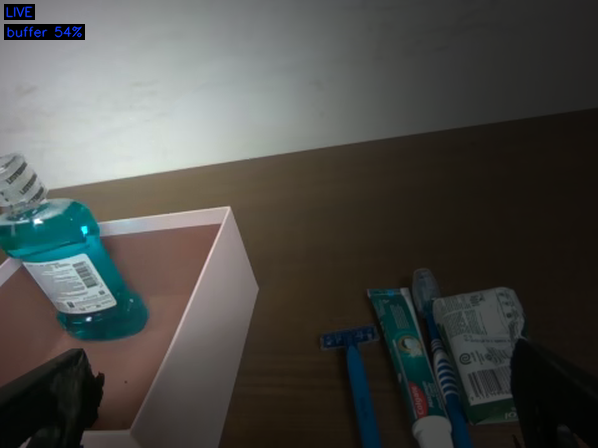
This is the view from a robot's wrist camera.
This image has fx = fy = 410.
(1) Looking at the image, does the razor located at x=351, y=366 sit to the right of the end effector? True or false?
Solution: true
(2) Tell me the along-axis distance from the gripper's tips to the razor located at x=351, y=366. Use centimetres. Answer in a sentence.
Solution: Counting only the direction the gripper points, the razor located at x=351, y=366 is ahead of the jaw tips by 13.4 centimeters.
